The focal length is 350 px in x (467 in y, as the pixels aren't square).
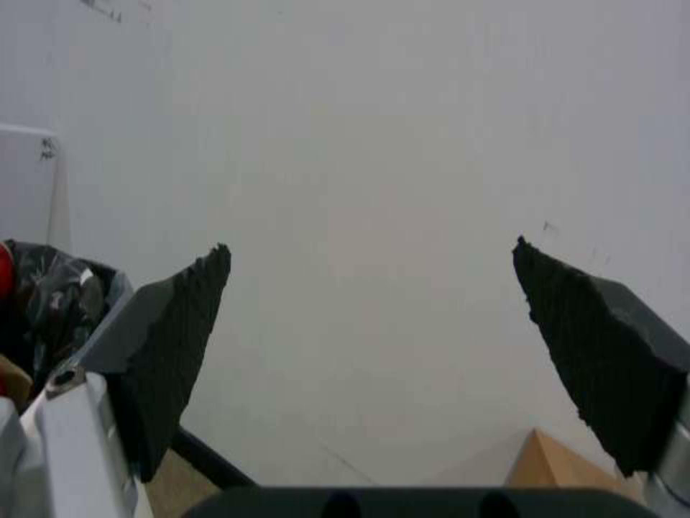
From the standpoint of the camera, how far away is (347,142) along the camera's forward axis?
62.9cm

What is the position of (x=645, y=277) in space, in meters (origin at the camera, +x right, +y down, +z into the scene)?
(0.463, 0.020, 0.537)

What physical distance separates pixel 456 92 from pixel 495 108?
0.064 meters

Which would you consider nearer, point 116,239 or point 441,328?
point 441,328

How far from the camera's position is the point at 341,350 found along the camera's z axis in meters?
0.685

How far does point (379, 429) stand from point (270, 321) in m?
0.271

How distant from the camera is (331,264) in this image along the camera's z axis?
66.7cm

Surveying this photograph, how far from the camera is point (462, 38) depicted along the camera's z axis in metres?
0.559

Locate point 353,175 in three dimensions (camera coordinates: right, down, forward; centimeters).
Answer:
(1.5, -11.4, 63.4)

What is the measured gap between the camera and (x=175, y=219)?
746 mm

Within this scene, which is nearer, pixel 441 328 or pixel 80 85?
pixel 441 328

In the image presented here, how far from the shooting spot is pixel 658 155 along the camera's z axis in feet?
1.679

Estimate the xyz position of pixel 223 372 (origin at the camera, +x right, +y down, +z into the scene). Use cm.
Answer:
(-26.6, 18.4, 76.5)

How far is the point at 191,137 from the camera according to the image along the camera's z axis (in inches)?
27.96

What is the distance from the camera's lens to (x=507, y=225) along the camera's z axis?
57.7cm

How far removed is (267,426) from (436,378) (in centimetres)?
36.9

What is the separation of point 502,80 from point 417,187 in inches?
7.08

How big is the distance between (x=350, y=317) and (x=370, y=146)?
241 mm

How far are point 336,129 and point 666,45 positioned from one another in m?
0.491

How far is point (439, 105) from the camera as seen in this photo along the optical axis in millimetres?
581

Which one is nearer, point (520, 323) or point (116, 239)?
point (520, 323)
